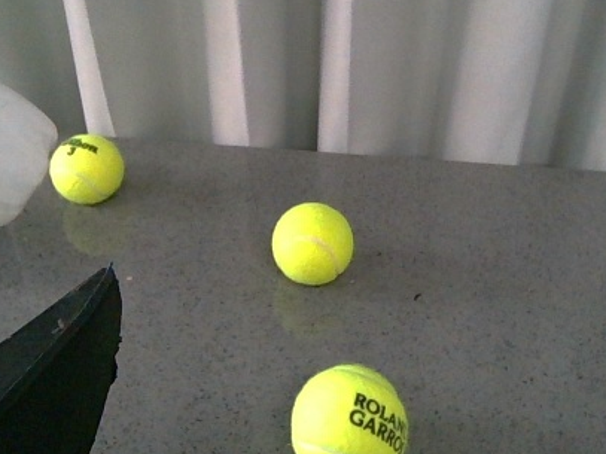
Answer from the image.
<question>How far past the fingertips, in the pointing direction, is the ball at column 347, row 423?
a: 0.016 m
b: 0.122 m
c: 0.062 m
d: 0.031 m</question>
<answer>b</answer>
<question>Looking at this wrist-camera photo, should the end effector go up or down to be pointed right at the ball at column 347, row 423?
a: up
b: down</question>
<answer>b</answer>
